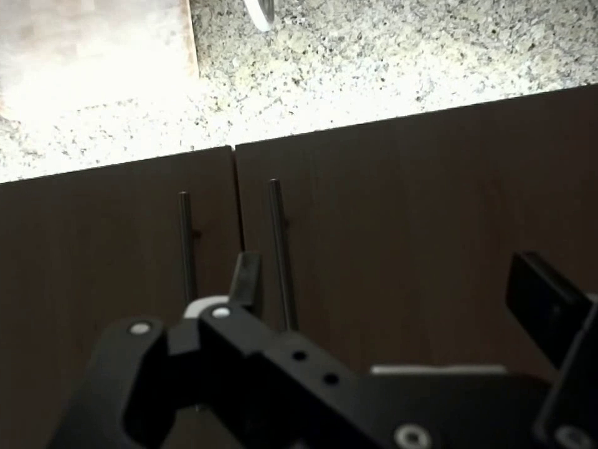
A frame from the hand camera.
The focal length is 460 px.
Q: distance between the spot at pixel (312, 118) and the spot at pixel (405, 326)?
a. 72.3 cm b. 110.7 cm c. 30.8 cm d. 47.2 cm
d. 47.2 cm
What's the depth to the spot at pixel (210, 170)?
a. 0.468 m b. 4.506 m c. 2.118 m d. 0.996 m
a. 0.468 m
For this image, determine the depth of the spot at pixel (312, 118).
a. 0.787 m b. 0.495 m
a. 0.787 m
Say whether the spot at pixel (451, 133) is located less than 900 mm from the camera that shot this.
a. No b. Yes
b. Yes
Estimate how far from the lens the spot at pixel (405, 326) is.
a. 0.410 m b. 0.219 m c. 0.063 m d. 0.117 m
a. 0.410 m
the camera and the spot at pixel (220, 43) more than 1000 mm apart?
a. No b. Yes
a. No
